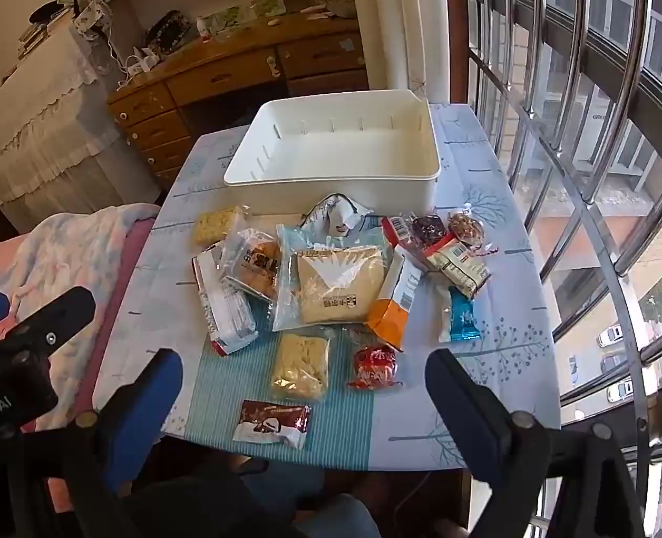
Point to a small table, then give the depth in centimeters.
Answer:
(486,372), 32.8 centimeters

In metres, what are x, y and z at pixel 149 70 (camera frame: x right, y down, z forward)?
(-0.846, -0.950, 1.143)

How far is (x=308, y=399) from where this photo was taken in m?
0.350

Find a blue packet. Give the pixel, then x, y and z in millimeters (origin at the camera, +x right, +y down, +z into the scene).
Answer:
[460,320], at (150, 59, 348)

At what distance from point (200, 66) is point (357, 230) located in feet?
3.458

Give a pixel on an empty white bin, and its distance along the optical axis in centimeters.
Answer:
[329, 183], 42.4 centimeters

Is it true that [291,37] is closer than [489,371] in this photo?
No

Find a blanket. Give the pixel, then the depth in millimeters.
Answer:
(55, 257), 794 millimeters

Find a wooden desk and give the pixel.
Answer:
(239, 67)

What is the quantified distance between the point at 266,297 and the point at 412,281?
180mm

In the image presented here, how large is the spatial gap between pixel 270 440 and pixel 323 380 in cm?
9.5

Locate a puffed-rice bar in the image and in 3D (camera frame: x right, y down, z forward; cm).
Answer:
[299, 364], at (-3.4, 10.8, 35.4)

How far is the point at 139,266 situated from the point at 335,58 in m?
0.974

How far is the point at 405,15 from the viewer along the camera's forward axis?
45.3 cm

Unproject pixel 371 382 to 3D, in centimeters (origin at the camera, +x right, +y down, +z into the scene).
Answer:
(4.6, 12.5, 33.8)

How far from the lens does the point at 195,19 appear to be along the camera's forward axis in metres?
1.214

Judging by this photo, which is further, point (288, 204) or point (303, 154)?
point (303, 154)

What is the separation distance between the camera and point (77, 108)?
102.7cm

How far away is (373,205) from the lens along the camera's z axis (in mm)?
451

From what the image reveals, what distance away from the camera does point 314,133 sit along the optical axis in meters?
0.622

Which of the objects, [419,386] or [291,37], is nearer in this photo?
[419,386]

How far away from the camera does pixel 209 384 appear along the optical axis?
14.85 inches

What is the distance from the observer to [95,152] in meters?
1.204
